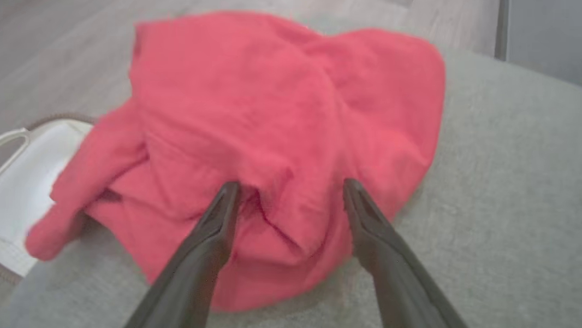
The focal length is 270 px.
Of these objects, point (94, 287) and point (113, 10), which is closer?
point (94, 287)

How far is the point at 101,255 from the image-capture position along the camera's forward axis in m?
0.12

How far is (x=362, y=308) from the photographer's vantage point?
0.10 metres

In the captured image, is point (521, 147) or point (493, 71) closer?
point (521, 147)

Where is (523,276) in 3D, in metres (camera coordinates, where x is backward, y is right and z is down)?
(-0.104, 0.094, 0.045)

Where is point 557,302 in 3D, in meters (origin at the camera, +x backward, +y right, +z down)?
(-0.098, 0.104, 0.054)

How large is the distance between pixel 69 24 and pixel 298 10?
741 millimetres

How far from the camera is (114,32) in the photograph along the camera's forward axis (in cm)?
79.2

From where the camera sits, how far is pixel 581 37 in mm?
363

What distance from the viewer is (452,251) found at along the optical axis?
0.361ft

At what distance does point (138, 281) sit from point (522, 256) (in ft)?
0.54

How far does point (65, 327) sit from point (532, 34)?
2.478 feet

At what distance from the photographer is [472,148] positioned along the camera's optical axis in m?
0.14

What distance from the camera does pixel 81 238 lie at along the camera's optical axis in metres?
0.13

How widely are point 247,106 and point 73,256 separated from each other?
0.11 m

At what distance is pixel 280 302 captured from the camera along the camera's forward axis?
10.4 cm

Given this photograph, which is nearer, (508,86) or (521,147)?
(521,147)

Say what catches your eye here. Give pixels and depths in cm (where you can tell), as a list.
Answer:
- white basket [6,186]
- grey sofa cushion [513,203]: 12.0 cm
- garment [278,121]
